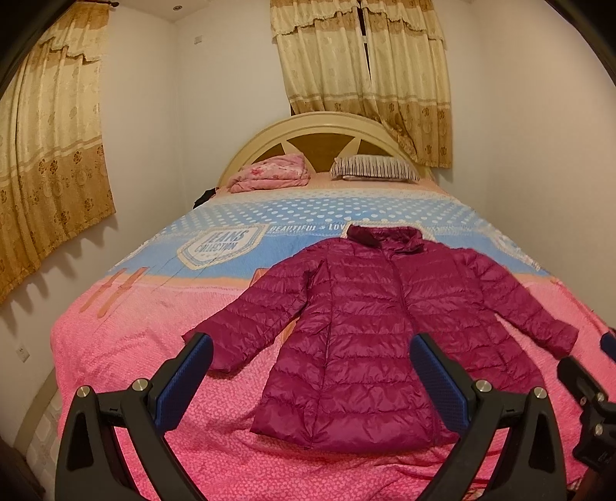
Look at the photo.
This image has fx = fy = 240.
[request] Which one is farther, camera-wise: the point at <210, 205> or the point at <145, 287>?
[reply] point at <210, 205>
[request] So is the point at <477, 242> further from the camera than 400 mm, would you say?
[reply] Yes.
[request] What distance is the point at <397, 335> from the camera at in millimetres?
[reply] 323
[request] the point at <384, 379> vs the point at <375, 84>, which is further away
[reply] point at <375, 84>
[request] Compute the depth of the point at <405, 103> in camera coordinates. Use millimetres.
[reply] 1434
